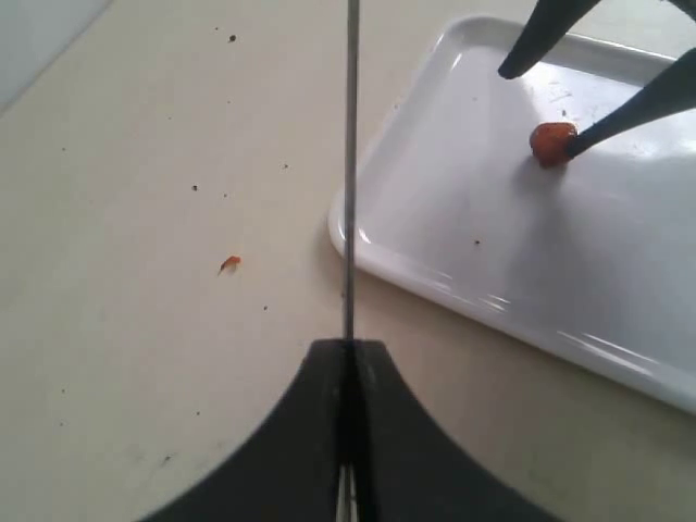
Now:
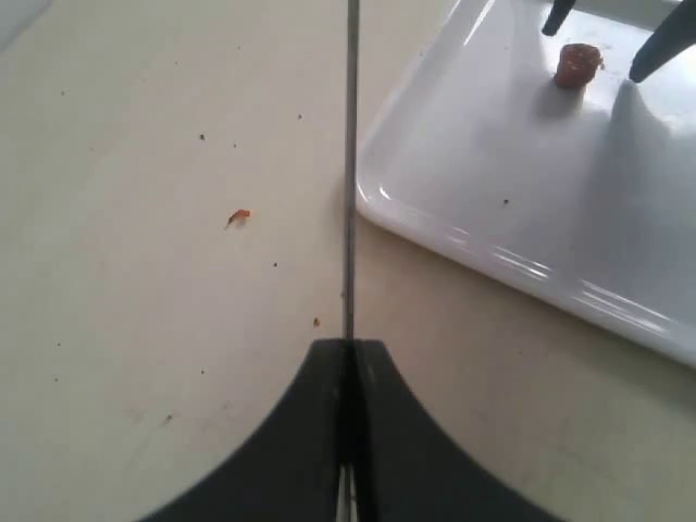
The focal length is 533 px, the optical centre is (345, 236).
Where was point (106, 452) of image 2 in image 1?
[108, 493]
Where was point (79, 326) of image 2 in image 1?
[82, 373]
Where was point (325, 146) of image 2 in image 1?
[310, 193]
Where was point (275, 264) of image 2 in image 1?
[265, 307]
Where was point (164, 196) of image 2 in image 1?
[160, 245]
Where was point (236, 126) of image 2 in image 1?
[226, 177]
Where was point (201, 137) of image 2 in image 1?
[194, 188]
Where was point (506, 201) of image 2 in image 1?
[477, 242]
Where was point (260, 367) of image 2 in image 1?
[252, 406]
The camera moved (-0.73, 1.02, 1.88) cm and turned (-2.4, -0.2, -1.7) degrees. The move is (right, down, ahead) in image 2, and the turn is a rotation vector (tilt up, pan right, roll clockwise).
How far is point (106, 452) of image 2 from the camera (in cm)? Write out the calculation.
Same point in image 1: (108, 493)
Lens distortion: small
Corrected for the turn = (108, 493) rotated by (2.4, 0.2, 1.7) degrees = (108, 459)
Parallax in y = 459 − 452 = 7 px, too small to triangulate
Depth by eye ≈ 21.7 cm
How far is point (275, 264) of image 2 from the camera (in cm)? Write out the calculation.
Same point in image 1: (265, 307)
Lens distortion: small
Corrected for the turn = (265, 307) rotated by (2.4, 0.2, 1.7) degrees = (266, 282)
Parallax in y = 282 − 264 = 18 px
Pixels from centre = 282 − 236 = 46 px
Depth = (focal length × move down − pixels from centre × move ahead) ÷ parallax = (533 × 1.02 − 46 × 1.88) ÷ 18 = (543.66 − 86.48) ÷ 18 = 457.18 ÷ 18 = 25.4 cm
